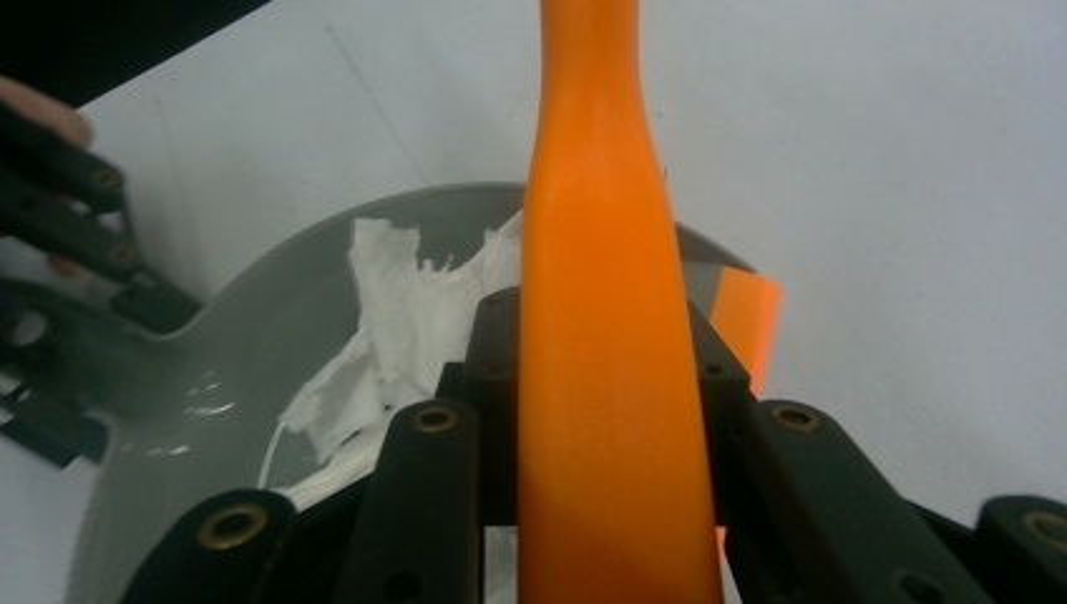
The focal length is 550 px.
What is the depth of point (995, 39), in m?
0.170
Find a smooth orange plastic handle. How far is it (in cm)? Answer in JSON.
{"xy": [617, 514], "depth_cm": 6.5}
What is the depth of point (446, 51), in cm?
23.3
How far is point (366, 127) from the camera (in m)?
0.226
